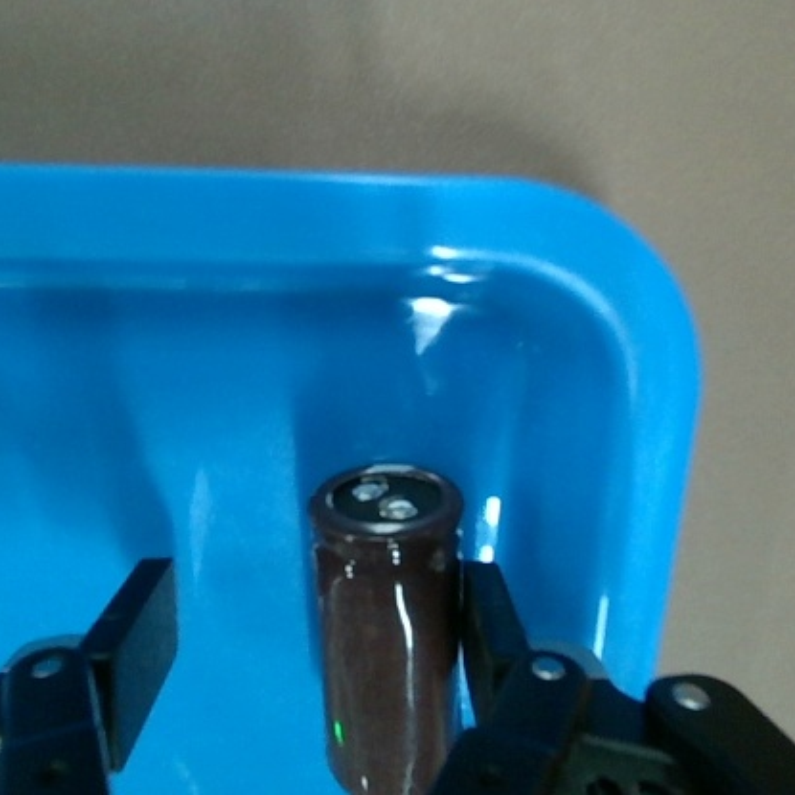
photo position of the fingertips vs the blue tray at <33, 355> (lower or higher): lower
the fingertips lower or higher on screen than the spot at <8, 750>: higher
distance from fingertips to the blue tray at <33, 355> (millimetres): 83
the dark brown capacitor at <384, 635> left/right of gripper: right
